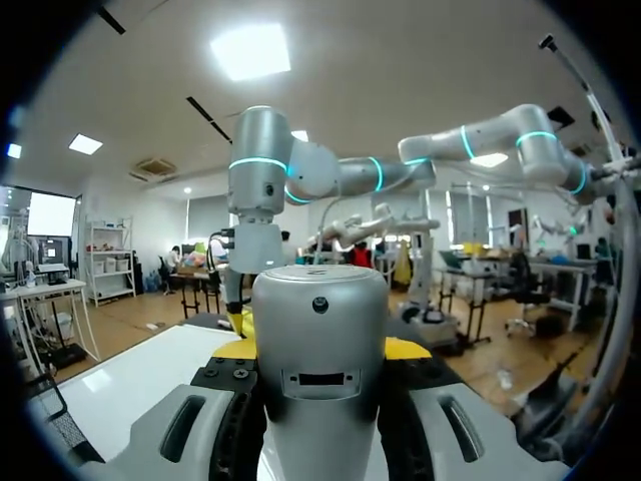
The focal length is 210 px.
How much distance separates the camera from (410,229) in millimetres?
1771

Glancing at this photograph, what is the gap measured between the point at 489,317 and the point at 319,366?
3196 millimetres

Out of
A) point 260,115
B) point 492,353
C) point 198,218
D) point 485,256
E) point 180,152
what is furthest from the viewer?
point 198,218

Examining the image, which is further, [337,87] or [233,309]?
[337,87]

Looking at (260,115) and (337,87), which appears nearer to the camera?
(260,115)

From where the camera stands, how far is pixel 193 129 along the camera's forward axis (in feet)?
7.137

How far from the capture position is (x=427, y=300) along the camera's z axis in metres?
1.973

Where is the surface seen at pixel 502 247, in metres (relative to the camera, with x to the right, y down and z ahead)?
(3.944, -0.021, 3.526)

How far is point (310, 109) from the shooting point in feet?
7.199

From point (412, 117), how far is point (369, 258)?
289.1 centimetres

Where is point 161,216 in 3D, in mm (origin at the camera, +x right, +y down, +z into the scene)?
(-4208, -797, 4228)

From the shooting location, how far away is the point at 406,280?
4084 mm

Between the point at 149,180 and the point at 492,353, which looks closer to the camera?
the point at 492,353

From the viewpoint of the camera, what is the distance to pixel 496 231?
381.3 cm

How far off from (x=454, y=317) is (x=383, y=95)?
2.450 meters

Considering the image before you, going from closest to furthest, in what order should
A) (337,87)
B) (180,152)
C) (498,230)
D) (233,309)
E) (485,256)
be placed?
(233,309)
(337,87)
(180,152)
(485,256)
(498,230)

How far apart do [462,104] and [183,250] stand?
6357 millimetres

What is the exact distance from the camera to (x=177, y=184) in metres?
3.790

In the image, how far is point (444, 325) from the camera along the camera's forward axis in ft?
5.176

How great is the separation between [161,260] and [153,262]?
0.268 metres

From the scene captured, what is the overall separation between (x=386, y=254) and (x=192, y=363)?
514.3cm

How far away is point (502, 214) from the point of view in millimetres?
3702

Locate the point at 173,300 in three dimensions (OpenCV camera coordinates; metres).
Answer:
(-3.027, 1.042, 3.358)
